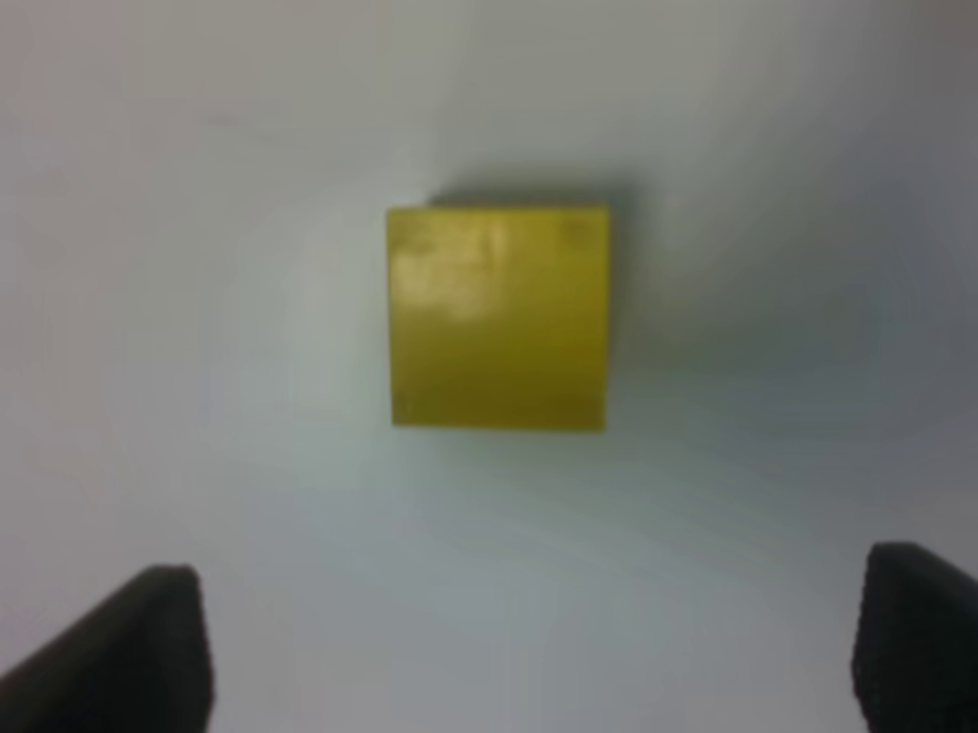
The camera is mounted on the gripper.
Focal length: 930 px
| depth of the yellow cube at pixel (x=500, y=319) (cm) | 16.6 |
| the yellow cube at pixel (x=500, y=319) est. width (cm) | 3.9 |
